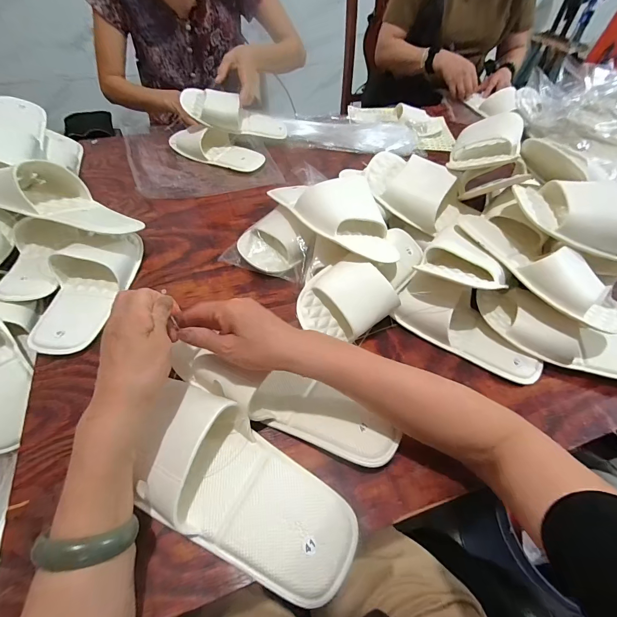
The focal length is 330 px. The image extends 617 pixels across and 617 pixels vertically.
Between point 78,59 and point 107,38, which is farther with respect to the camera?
point 78,59

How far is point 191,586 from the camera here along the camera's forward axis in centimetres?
28.2

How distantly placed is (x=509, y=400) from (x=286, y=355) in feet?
0.959

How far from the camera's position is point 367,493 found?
33.9 centimetres

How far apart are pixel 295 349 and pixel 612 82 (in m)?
0.899

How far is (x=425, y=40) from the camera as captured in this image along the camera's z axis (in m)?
1.077

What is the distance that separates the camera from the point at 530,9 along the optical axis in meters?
1.074

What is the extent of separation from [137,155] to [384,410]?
29.83 inches

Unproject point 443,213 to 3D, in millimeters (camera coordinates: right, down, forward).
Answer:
(217, -153, 539)

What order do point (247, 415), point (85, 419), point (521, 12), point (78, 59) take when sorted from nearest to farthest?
1. point (85, 419)
2. point (247, 415)
3. point (521, 12)
4. point (78, 59)

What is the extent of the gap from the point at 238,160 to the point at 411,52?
74.0 cm

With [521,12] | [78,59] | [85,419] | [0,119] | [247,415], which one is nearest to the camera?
[85,419]

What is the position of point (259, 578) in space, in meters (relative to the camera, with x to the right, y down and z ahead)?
(-0.041, 0.230, 0.286)

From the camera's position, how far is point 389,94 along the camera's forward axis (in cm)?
139.0

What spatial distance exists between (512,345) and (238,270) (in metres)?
0.403

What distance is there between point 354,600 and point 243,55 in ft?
3.301

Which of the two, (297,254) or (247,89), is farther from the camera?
(247,89)

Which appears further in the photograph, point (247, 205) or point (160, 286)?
point (247, 205)

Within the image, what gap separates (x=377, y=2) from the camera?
52.46 inches

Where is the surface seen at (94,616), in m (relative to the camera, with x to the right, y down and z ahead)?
(-0.147, 0.211, 0.229)

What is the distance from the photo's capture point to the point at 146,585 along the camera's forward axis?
285 mm

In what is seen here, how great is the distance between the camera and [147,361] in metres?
0.275

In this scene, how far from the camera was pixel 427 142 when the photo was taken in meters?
0.835
